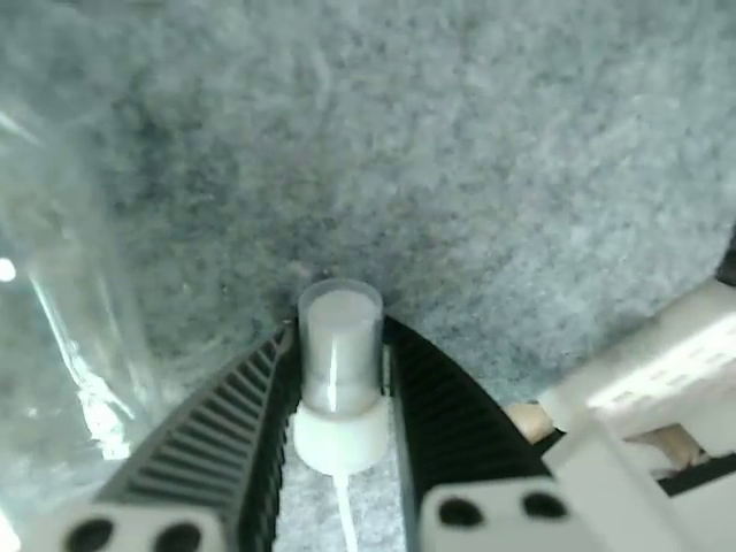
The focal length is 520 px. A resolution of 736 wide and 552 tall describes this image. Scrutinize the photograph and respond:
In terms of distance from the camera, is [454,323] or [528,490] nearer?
[528,490]

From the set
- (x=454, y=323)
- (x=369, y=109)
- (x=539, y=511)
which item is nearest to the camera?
(x=539, y=511)

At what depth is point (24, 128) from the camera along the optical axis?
0.302 ft

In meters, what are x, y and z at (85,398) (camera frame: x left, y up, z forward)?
(0.068, -0.029, 0.126)

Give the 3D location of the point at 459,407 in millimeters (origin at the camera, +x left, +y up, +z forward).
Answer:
(-18, -25, 102)

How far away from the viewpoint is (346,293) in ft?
0.404

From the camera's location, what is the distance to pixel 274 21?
0.303 feet

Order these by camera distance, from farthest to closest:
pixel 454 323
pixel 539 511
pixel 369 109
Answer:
pixel 454 323, pixel 369 109, pixel 539 511

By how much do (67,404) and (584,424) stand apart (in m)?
0.137

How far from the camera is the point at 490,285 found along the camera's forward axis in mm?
136

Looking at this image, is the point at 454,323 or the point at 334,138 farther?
the point at 454,323

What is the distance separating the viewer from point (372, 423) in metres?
0.130

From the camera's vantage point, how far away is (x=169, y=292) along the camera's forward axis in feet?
0.381

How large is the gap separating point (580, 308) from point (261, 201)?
95mm

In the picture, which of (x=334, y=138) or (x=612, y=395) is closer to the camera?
(x=334, y=138)

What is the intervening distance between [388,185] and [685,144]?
7.5cm

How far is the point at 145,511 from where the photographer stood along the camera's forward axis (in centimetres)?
7.5

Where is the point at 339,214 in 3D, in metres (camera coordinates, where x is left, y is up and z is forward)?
(0.006, 0.014, 0.115)

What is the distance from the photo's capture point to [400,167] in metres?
0.113

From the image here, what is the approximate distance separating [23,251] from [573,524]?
0.109 metres

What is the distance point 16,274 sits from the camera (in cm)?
10.6

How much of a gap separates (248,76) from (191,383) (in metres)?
0.076

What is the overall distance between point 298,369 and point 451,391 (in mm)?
38
